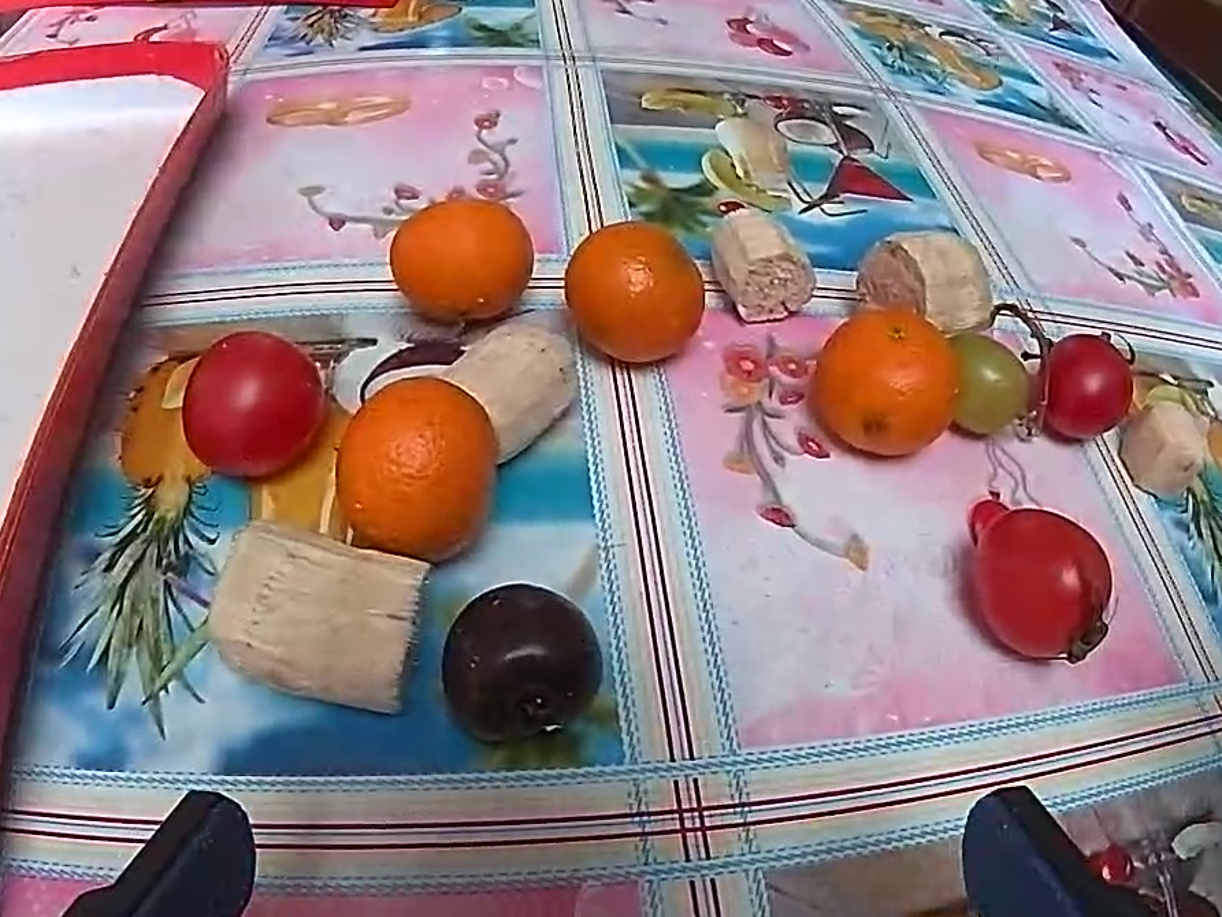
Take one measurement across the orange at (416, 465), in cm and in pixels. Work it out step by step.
True size: about 3.0 cm
Opposite edges: (337, 448), (494, 483)
Size in the image = sqrt((494 - 337)^2 + (483 - 448)^2) = 161 px
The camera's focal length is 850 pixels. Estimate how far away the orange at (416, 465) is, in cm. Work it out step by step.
Distance from the camera = focal length * true size / size in the image = 850 * 3.0 / 161 = 15.8 cm
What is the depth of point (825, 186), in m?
0.275
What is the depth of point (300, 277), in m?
0.218
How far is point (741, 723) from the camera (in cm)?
16.1
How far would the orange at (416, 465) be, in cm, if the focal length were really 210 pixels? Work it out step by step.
Distance from the camera = focal length * true size / size in the image = 210 * 3.0 / 161 = 3.9 cm
